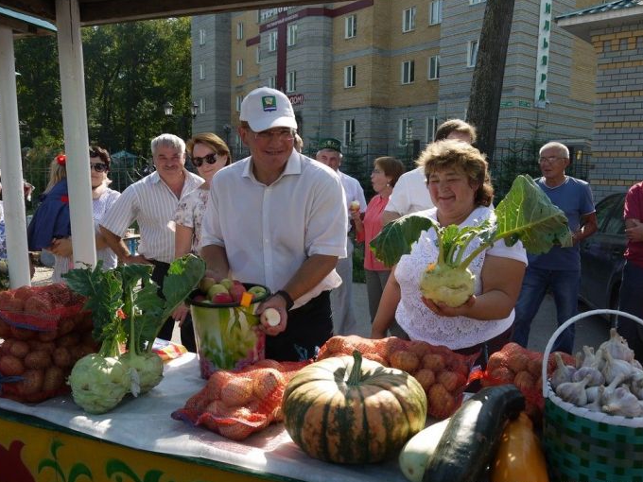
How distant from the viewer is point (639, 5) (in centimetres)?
912

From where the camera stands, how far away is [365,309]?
26.2ft

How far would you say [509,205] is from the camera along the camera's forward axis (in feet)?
6.64

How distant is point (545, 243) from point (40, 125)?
47.3 meters

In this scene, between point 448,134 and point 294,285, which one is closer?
point 294,285

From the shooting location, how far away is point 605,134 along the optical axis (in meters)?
10.4

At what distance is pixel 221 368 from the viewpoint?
223 cm

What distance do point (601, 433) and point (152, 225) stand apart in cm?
345

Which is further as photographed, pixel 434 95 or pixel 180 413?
pixel 434 95

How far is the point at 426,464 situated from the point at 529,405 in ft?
1.52

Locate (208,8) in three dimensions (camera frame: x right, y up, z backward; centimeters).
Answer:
(-56, 116, -292)

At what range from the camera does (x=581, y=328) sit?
6.74 meters

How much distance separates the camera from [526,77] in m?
21.5

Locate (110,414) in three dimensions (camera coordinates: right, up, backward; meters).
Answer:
(-0.73, -0.60, -2.03)

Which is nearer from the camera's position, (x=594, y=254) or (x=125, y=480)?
(x=125, y=480)

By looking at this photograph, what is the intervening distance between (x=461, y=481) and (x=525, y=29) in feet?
74.2

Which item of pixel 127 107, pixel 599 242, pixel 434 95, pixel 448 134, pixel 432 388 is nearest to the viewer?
pixel 432 388

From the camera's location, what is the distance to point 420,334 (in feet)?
8.69

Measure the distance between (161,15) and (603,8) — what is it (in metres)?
8.99

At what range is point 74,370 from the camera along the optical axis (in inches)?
80.4

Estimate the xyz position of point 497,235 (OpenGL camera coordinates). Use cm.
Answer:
(62, 2, -205)

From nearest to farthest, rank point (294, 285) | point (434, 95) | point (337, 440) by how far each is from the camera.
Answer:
1. point (337, 440)
2. point (294, 285)
3. point (434, 95)

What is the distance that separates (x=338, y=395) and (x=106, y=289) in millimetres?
1007
